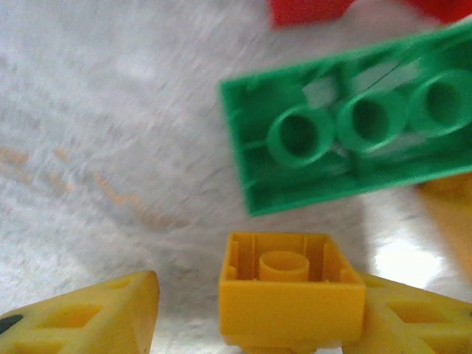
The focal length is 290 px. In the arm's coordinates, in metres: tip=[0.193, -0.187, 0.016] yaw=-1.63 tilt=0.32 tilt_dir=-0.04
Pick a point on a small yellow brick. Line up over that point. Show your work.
Small yellow brick: pixel (291, 296)
Spot straight below the gripper: (243, 286)
Gap right in the image: about 0.011 m
Gap up in the image: about 0.013 m (measured parallel to the ground, though from here the point appears below the landing spot)
Image right, in the arm's axes = (cos(yaw), sin(yaw)) = (cos(-1.63), sin(-1.63)) = (-0.059, -0.998)
Image up, in the arm's axes = (-sin(yaw), cos(yaw)) = (0.998, -0.059)
Move = gap right * image right + gap up * image up = 0.011 * (-0.059, -0.998) + 0.013 * (0.998, -0.059) = (0.012, -0.012) m
Goal = tip + move = (0.193, -0.187) + (0.012, -0.012) = (0.205, -0.199) m
Length of the move = sqrt(0.012^2 + (-0.012)^2) = 0.017 m
Lined up before the move (within 0.02 m)? 0.017 < 0.02, so yes
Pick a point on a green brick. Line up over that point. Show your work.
Green brick: pixel (354, 139)
Spot straight below the gripper: (243, 286)
Gap right in the image: about 0.026 m
Gap up in the image: about 0.047 m
Image right, in the arm's axes = (cos(yaw), sin(yaw)) = (cos(-1.63), sin(-1.63)) = (-0.059, -0.998)
Image up, in the arm's axes = (-sin(yaw), cos(yaw)) = (0.998, -0.059)
Move = gap right * image right + gap up * image up = 0.026 * (-0.059, -0.998) + 0.047 * (0.998, -0.059) = (0.045, -0.029) m
Goal = tip + move = (0.193, -0.187) + (0.045, -0.029) = (0.238, -0.216) m
Length of the move = sqrt(0.045^2 + (-0.029)^2) = 0.054 m
Lined up before the move (within 0.02 m)? 0.054 >= 0.02, so no
